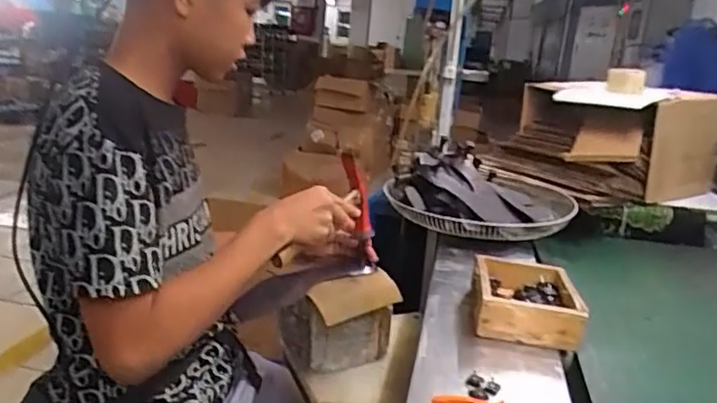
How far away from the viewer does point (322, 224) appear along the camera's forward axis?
830 mm

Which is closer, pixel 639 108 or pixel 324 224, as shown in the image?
pixel 324 224

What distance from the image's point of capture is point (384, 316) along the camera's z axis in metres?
0.986

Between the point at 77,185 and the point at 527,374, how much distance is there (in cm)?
60.6

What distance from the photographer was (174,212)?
762mm

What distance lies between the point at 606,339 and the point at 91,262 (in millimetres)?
790

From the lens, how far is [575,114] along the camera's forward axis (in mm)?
1774

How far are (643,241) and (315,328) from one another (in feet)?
3.454

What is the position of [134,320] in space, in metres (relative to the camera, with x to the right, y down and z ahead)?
(-0.250, 0.133, 0.656)

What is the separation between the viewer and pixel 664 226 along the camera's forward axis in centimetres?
157.5

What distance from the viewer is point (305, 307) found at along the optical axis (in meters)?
0.914

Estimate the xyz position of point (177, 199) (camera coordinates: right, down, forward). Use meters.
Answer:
(-0.239, -0.003, 0.777)

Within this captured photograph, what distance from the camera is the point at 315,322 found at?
0.898 metres

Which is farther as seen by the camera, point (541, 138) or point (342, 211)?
point (541, 138)

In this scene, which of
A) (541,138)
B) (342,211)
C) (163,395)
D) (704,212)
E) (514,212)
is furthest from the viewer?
(541,138)

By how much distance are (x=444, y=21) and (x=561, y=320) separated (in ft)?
3.996

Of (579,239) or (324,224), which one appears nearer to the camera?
(324,224)

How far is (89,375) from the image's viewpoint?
735 millimetres

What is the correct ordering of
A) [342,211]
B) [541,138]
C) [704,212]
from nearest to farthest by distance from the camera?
[342,211], [704,212], [541,138]

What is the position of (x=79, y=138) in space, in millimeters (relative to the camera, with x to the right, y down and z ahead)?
(-306, -69, 645)

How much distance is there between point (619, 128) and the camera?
5.501ft

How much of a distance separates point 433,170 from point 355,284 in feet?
1.387

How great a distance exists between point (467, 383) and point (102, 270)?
17.70 inches
